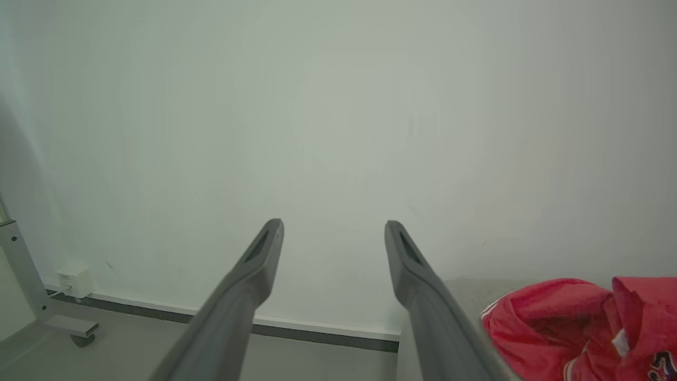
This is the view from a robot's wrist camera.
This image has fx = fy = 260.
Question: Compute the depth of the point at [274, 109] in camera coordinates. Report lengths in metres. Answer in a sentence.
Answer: The depth of the point at [274, 109] is 0.552 m.

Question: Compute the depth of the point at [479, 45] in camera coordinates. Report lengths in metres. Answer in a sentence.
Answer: The depth of the point at [479, 45] is 0.450 m.

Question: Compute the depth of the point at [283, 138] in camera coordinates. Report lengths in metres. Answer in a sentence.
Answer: The depth of the point at [283, 138] is 0.570 m.

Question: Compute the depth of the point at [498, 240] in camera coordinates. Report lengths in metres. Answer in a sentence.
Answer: The depth of the point at [498, 240] is 0.567 m.

